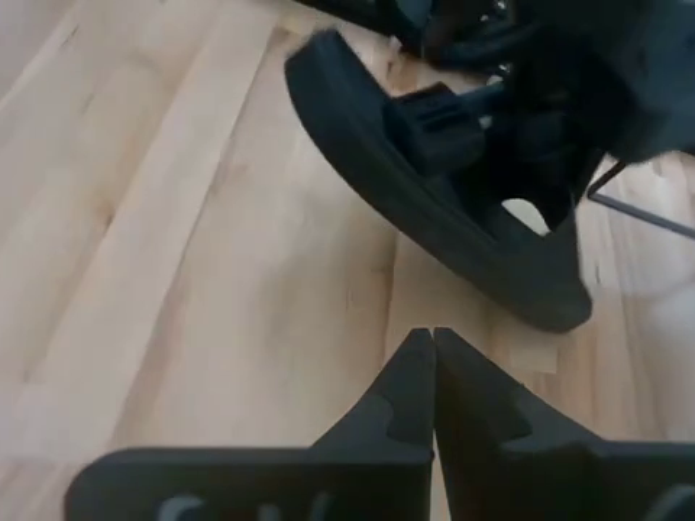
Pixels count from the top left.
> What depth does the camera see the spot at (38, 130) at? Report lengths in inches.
12.7 inches
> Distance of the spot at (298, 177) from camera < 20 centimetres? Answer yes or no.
No
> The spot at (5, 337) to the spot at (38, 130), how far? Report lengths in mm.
141 millimetres
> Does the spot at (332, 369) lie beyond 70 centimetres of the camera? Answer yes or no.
No
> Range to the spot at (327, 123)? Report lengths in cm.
19.8 centimetres
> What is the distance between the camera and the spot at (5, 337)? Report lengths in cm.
26.1 centimetres
